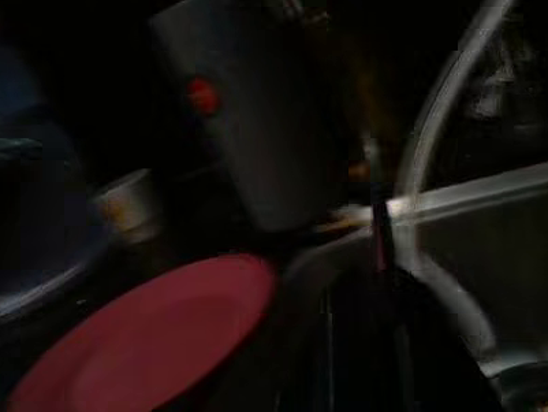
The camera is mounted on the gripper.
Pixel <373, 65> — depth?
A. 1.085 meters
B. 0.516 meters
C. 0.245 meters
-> B
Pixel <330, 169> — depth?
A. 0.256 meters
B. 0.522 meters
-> B
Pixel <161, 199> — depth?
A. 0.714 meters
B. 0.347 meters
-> A
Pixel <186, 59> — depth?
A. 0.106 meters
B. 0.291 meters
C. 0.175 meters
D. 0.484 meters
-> D
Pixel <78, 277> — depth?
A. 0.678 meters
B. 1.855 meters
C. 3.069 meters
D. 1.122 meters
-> A
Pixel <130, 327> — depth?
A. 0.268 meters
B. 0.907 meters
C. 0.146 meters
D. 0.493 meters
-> D
